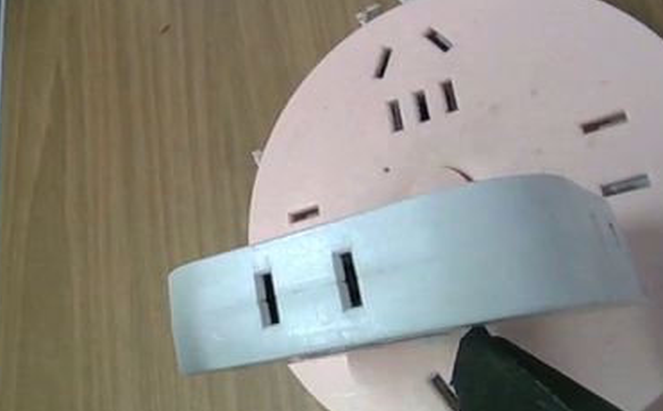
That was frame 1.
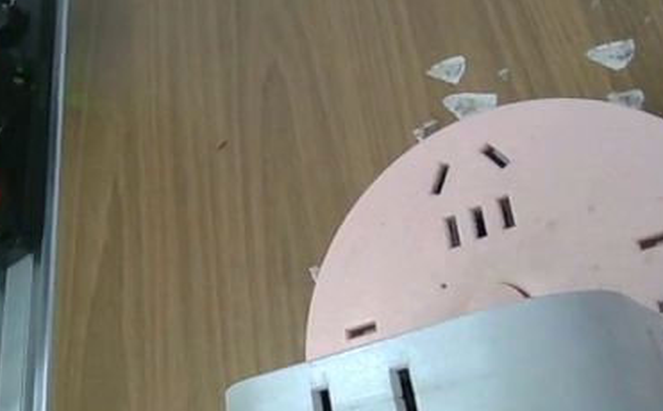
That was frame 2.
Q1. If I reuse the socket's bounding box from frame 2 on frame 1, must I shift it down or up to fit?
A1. Up

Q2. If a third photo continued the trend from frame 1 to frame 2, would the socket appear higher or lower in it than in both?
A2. Lower

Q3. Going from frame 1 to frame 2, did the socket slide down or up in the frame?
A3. Down

